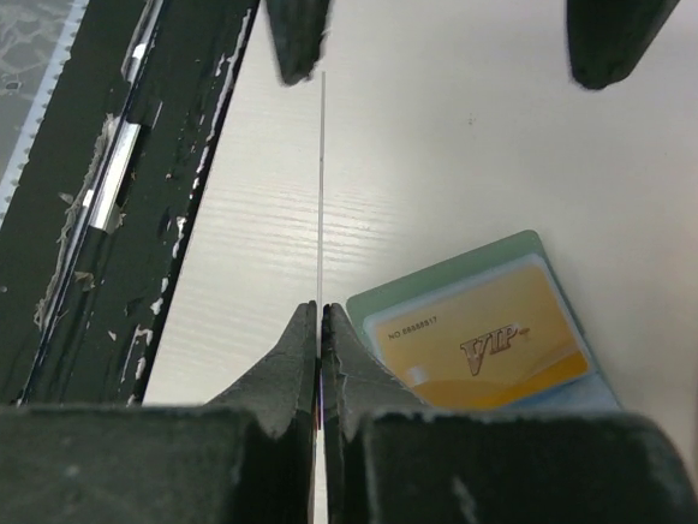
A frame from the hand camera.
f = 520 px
> Give the 3D distance separating the spot at pixel column 688, row 218 and the spot at pixel column 82, row 202.
~332 mm
> Who's farther from the camera here, the spot at pixel column 84, row 6 or the spot at pixel column 512, row 141?
the spot at pixel column 84, row 6
> depth of the spot at pixel column 89, row 30
~333 mm
> What's the distance from my viewpoint to the spot at pixel column 447, row 158?
~288 mm
> If you measured straight from the spot at pixel column 89, row 30 to the spot at pixel column 447, row 158 with a ruler, what would you get?
~250 mm
> What's the camera's distance to the spot at pixel column 82, row 202?
~300 mm
> The spot at pixel column 643, row 388 is how far from the camera?
~249 mm
> What's the range from the camera to the spot at pixel column 688, row 218?
~267 mm
